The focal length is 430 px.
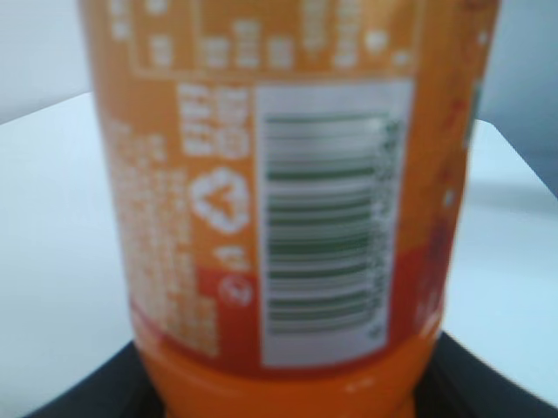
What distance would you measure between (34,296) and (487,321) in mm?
239

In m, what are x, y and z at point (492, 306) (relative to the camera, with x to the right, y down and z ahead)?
(0.112, 0.058, 0.229)

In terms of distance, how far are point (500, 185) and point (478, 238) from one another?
0.311ft

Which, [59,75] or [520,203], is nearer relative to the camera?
[520,203]

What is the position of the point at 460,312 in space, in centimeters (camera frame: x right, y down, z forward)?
(9.3, 6.0, 22.4)

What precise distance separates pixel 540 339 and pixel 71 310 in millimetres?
238

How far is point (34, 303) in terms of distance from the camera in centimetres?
23.0

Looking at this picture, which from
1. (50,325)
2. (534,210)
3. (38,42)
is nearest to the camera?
(50,325)

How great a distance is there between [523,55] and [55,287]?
53.9 cm

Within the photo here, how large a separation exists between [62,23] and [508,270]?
0.57 metres

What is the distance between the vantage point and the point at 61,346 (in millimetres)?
208

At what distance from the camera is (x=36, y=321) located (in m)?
0.22

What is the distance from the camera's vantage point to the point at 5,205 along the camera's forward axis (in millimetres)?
307

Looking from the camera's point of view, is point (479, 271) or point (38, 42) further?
point (38, 42)

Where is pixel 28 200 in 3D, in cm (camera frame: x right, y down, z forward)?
(-18.5, 0.3, 31.5)

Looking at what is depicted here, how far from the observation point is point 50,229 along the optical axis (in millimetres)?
288

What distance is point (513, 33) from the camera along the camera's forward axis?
506 millimetres

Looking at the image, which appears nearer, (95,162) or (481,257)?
(481,257)

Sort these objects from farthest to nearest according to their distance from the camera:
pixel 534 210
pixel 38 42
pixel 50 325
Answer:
1. pixel 38 42
2. pixel 534 210
3. pixel 50 325

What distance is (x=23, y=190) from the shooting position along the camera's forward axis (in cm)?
32.6

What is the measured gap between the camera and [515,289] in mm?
242

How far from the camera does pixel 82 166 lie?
1.219ft

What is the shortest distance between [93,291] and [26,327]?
3.7cm
